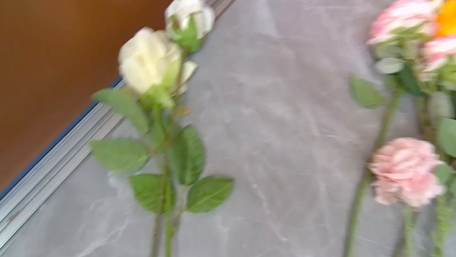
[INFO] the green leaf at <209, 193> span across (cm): 4
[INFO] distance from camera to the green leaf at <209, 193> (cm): 27
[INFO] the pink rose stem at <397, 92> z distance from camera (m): 0.36
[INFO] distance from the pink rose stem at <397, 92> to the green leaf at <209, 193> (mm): 262
